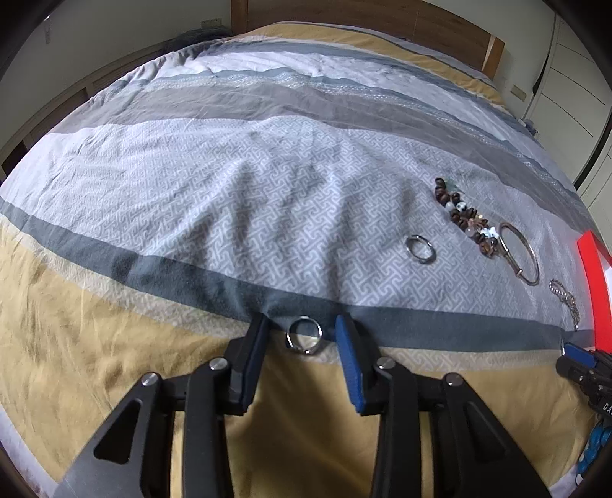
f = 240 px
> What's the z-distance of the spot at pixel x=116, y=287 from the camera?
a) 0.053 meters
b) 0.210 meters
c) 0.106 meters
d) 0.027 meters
c)
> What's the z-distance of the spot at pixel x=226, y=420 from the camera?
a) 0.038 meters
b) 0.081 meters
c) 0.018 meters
b)
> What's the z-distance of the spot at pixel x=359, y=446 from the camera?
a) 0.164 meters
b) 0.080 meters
b)
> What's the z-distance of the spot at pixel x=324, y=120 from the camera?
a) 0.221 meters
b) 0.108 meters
a)
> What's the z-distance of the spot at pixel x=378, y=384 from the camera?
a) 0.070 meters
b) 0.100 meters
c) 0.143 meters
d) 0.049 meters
a)
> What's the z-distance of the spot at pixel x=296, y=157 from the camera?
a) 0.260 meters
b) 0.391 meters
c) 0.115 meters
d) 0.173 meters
d)
